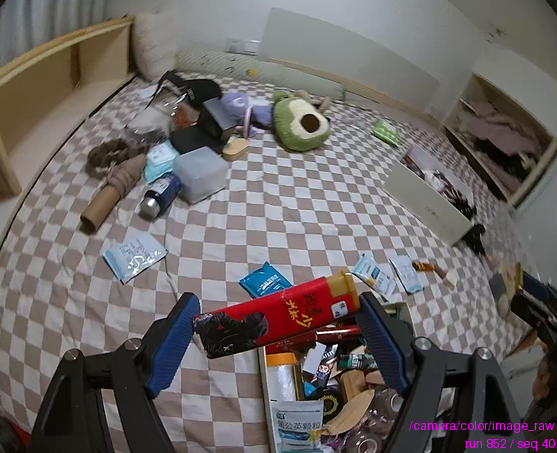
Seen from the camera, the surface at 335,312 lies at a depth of 9 cm.
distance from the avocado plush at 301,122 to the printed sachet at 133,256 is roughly 55 cm
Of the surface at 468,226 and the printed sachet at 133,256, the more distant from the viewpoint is the surface at 468,226.
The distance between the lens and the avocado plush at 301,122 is 64 cm.
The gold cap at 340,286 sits 10 cm from the camera.
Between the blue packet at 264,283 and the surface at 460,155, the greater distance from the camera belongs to the surface at 460,155.
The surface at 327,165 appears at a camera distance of 68 cm.
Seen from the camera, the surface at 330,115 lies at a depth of 96 cm.
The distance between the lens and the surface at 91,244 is 32 cm.
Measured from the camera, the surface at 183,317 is 9 cm away.
